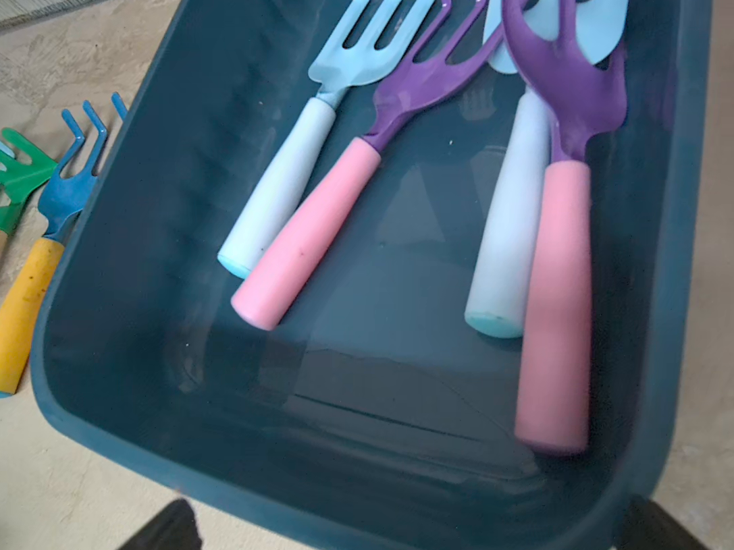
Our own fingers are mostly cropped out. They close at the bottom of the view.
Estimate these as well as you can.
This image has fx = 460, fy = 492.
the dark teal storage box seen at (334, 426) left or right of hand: left
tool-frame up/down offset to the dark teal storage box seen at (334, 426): 6.1 centimeters down
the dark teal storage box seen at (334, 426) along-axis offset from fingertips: 9.6 centimeters
